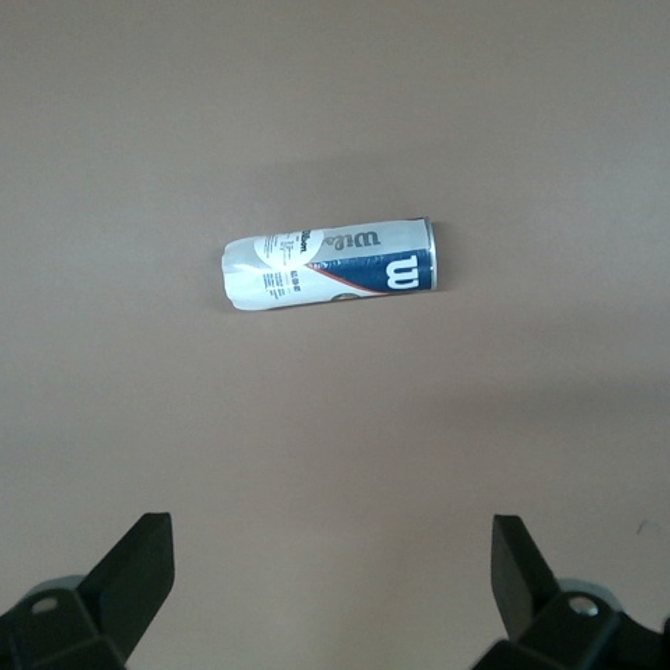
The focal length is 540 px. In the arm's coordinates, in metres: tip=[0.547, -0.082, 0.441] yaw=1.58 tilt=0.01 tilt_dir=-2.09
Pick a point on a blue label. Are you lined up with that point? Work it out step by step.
Blue label: pixel (405, 271)
Going straight down, the gripper lands at: (362, 363)
Offset right in the image ≈ 0.046 m
Offset up in the image ≈ 0.099 m
Image right, in the arm's axes = (cos(yaw), sin(yaw)) = (cos(1.58), sin(1.58)) = (-0.009, 1.000)
Image up, in the arm's axes = (-sin(yaw), cos(yaw)) = (-1.000, -0.009)
Move = offset right * image right + offset up * image up = 0.046 * (-0.009, 1.000) + 0.099 * (-1.000, -0.009) = (-0.099, 0.045) m
Target = tip + move = (0.547, -0.082) + (-0.099, 0.045) = (0.448, -0.037) m
Distance to move = sqrt((-0.099)^2 + 0.045^2) = 0.109 m
Lined up (within 0.02 m)? 0.109 >= 0.02, so no
